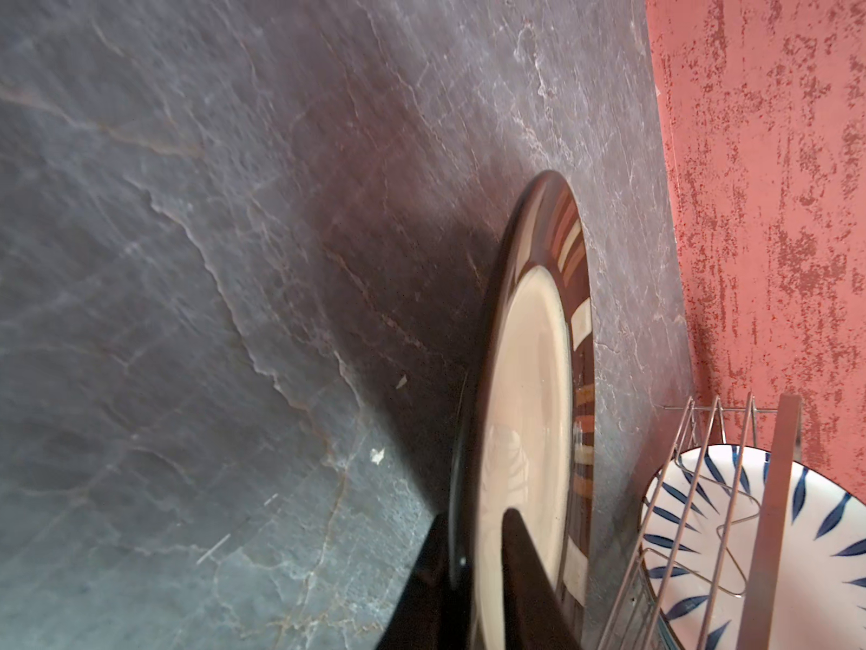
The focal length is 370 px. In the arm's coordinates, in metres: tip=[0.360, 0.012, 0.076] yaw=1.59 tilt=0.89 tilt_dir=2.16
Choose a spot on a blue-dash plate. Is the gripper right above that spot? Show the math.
Blue-dash plate: at (859, 594)
Going straight down, the gripper lands at: (348, 461)
Offset right in the picture ≈ 0.317 m
Offset up in the picture ≈ -0.145 m
Picture right, in the arm's axes = (cos(yaw), sin(yaw)) = (cos(1.59), sin(1.59)) = (-0.019, 1.000)
Picture up, in the arm's axes = (-sin(yaw), cos(yaw)) = (-1.000, -0.019)
Move = offset right × picture right + offset up × picture up = 0.317 × (-0.019, 1.000) + (-0.145) × (-1.000, -0.019) = (0.139, 0.320) m
Target = tip + move = (0.360, 0.012) + (0.139, 0.320) = (0.499, 0.332) m
Length of the move = √(0.139² + 0.320²) = 0.349 m
Lined up (within 0.02 m)? 0.349 ≥ 0.02, so no
